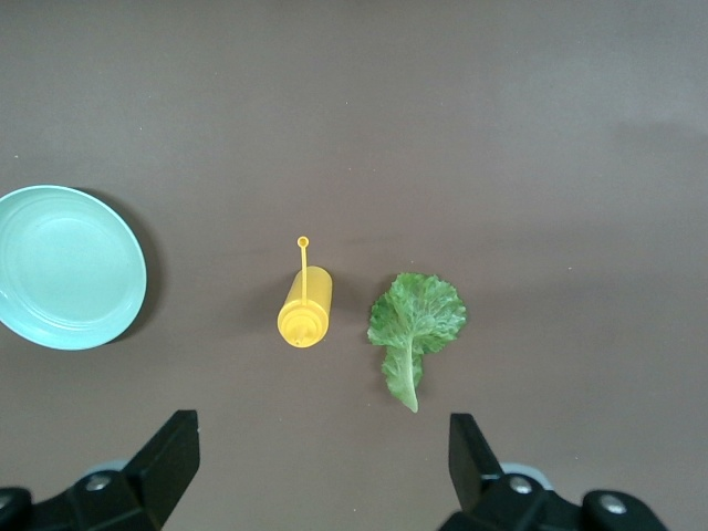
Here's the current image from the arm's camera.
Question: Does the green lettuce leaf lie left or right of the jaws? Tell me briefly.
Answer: Right, as far as I can tell.

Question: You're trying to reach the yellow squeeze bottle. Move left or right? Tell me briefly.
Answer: Going by the photo, left.

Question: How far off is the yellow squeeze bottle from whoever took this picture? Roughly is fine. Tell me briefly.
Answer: Roughly 15 inches from the viewpoint.

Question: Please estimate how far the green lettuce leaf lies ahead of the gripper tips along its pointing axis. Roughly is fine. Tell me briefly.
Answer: Around 14 inches forward.

